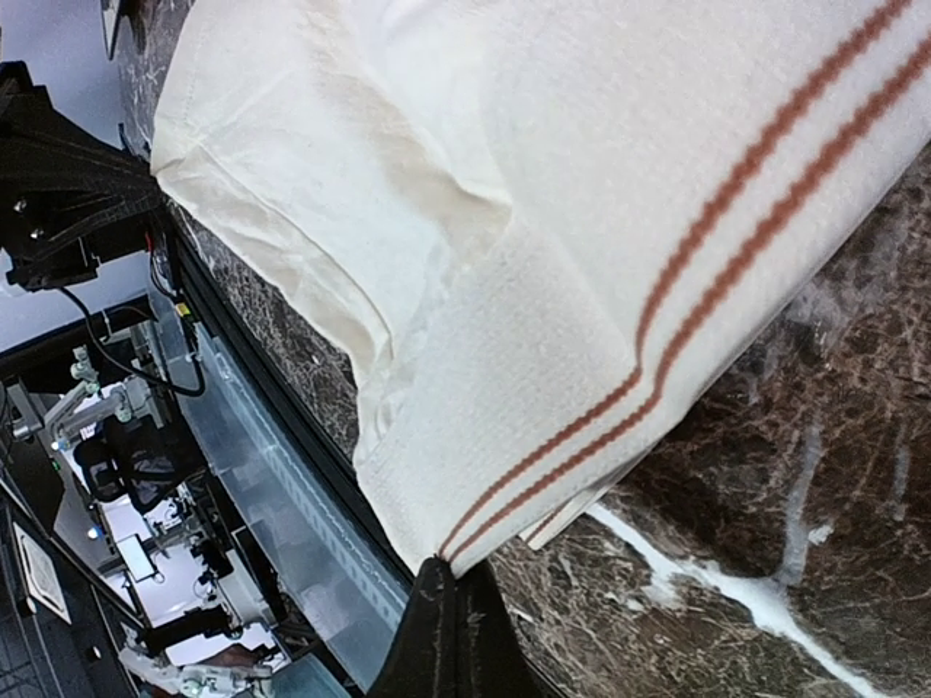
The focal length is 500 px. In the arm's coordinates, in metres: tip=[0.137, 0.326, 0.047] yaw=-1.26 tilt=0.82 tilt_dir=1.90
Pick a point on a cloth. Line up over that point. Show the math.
Cloth: pixel (544, 210)
Where the gripper would land: (553, 523)
Gap right in the picture ~ -0.006 m
Gap up in the picture ~ 0.072 m
Picture right, in the arm's axes = (cos(yaw), sin(yaw)) = (cos(-1.26), sin(-1.26)) = (0.306, -0.952)
Picture up, in the arm's axes = (-sin(yaw), cos(yaw)) = (0.952, 0.306)
Move = gap right * picture right + gap up * picture up = -0.006 * (0.306, -0.952) + 0.072 * (0.952, 0.306) = (0.067, 0.028) m
Goal = tip + move = (0.137, 0.326) + (0.067, 0.028) = (0.204, 0.354) m
Length of the move = sqrt(0.067**2 + 0.028**2) = 0.073 m
Already lined up (within 0.02 m)? 0.073 >= 0.02, so no
